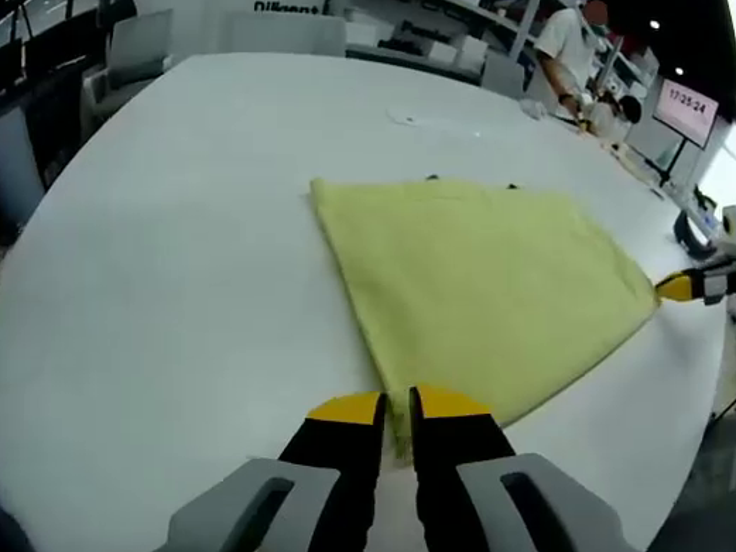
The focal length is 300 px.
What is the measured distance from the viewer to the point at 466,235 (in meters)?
0.232

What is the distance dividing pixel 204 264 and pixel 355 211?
0.119 meters

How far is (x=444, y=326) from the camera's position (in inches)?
6.67

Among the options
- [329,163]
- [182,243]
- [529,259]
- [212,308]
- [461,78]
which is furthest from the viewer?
[461,78]

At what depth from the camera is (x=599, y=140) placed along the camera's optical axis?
1.221 metres

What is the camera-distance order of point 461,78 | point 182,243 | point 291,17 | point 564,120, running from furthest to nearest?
point 461,78 → point 564,120 → point 291,17 → point 182,243

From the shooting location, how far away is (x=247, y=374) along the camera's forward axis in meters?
0.135

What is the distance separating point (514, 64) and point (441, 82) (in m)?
1.802

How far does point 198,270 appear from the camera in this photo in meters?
0.167

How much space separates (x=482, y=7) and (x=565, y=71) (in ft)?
6.048

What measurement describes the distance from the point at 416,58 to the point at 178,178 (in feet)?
6.990

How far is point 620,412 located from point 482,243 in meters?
0.183

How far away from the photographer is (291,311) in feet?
0.539

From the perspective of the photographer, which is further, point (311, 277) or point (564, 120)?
point (564, 120)

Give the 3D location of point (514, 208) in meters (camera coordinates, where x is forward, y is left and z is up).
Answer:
(0.284, -0.155, 0.070)

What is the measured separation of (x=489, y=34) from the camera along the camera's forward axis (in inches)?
82.39

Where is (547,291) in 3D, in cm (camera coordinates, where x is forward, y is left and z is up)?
(21.0, -14.3, -1.5)

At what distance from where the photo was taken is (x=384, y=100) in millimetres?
473

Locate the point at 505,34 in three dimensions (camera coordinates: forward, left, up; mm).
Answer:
(2069, -1360, 2444)

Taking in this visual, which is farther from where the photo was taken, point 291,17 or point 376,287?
point 291,17

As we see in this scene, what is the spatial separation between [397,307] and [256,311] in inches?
3.17

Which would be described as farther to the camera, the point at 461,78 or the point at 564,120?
the point at 461,78

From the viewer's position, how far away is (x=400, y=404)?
0.440 feet
